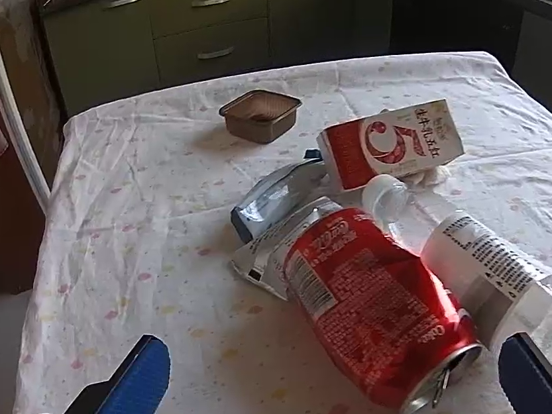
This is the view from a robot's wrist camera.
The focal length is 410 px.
Width of the dented red aluminium cola can greater than 0.03 metres? Answer yes or no.
Yes

Whats the length of the dented red aluminium cola can
Measure in metres.
~0.113 metres

